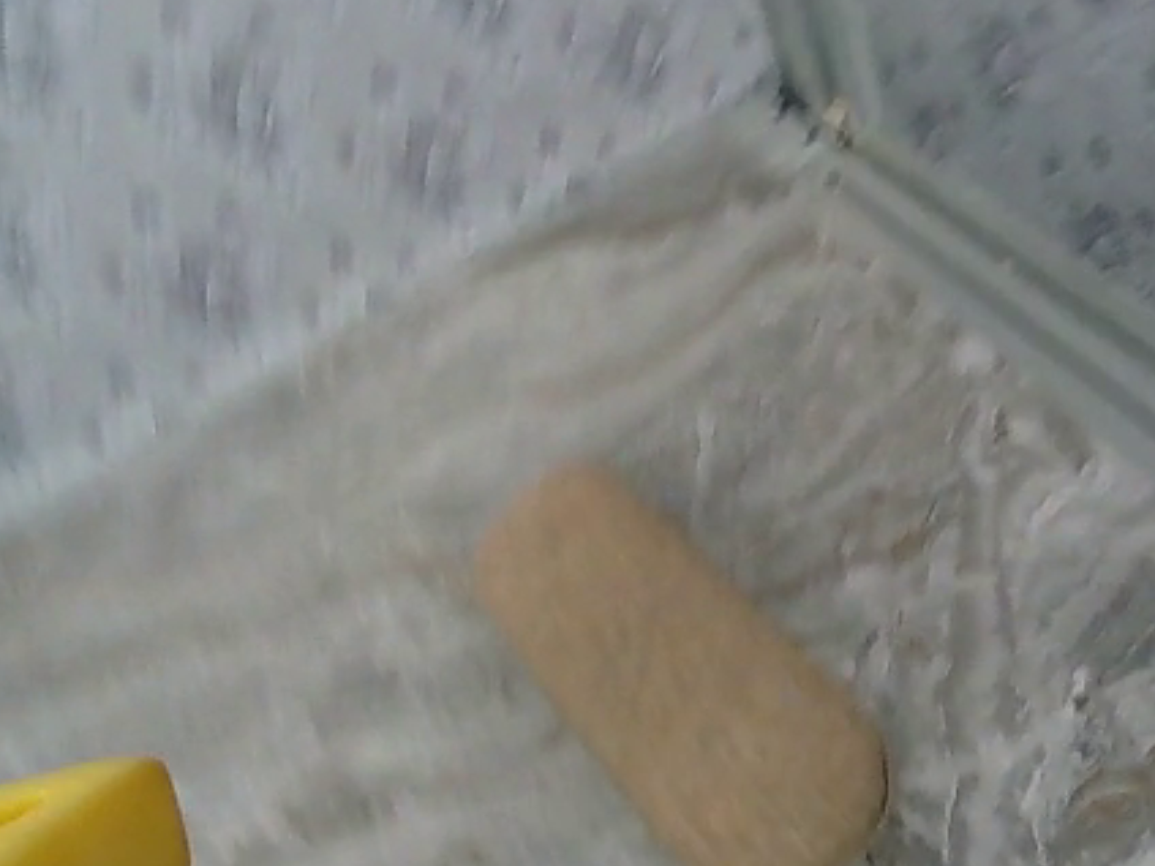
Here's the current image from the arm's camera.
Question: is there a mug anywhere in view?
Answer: no, there isn't

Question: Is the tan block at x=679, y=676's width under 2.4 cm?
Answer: no

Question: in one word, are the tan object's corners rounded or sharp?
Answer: rounded

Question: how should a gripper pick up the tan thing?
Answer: close the jaws across its narrower width, near the middle.

